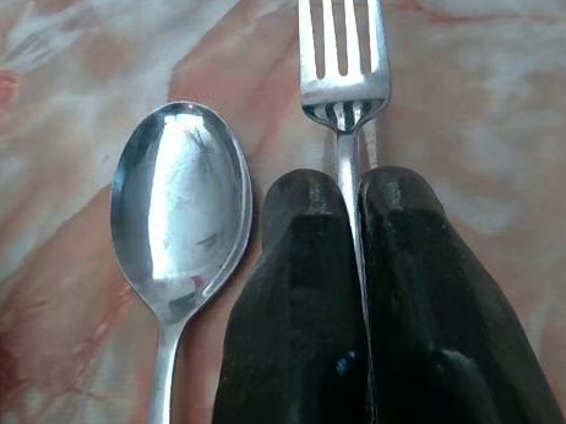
- Out of the spot at (306, 71) and the spot at (262, 261), which one is the farther away?
= spot at (306, 71)
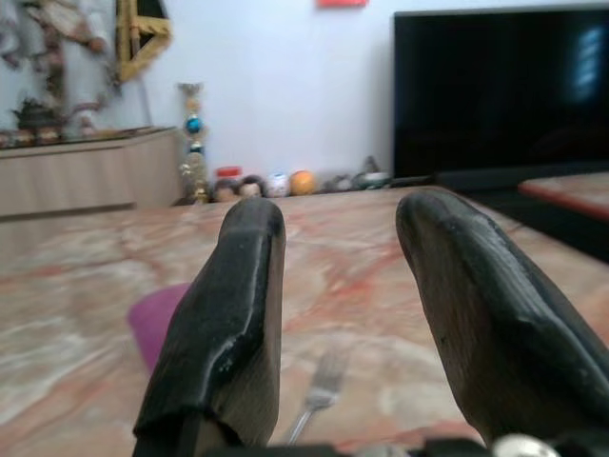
- Out of the spot at (93, 235) and the spot at (373, 327), which one is the farther away?
= spot at (93, 235)
